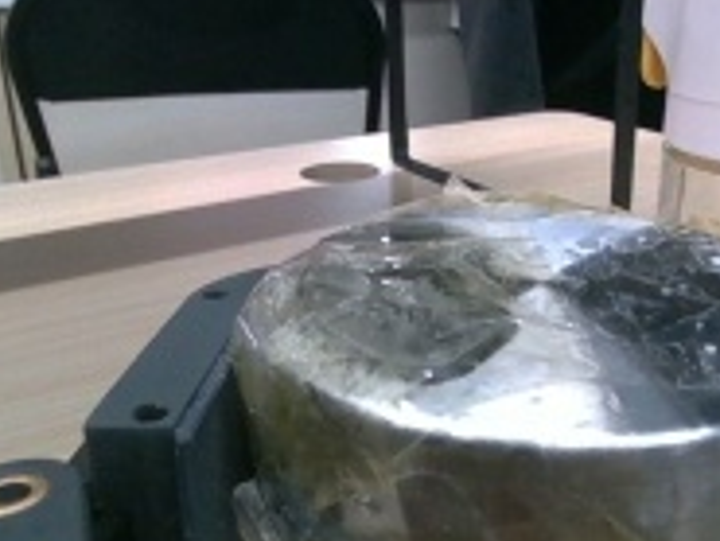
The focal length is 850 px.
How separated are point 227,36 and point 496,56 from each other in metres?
0.69

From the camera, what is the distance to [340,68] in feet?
3.40

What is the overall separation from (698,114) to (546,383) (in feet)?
0.43

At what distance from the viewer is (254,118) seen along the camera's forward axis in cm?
172.4

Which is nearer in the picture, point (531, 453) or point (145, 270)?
point (531, 453)

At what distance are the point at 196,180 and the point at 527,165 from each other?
209mm

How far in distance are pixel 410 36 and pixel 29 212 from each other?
142.8 cm

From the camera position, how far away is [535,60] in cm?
154.3

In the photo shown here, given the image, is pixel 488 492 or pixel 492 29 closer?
pixel 488 492

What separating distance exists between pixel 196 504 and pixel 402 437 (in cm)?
2.3

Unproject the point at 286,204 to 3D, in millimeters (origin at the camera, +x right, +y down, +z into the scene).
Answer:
(-40, -37, 481)

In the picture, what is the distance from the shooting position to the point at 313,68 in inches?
40.44

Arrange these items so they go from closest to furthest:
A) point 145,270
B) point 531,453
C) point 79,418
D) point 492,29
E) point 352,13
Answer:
point 531,453, point 79,418, point 145,270, point 352,13, point 492,29

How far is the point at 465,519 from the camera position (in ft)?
0.22

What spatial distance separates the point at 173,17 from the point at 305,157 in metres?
0.47

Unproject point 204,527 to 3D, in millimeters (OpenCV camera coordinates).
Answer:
(-14, 24, 81)

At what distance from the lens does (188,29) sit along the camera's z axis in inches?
38.40

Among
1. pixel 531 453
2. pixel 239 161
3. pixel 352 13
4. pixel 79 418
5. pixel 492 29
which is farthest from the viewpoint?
pixel 492 29

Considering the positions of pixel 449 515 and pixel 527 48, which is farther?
pixel 527 48

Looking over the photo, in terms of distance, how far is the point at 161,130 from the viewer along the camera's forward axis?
5.392 ft

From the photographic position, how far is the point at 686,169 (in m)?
0.19

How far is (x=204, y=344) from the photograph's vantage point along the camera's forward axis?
0.09 m

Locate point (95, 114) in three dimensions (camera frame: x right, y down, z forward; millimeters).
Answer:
(-473, -281, 1579)
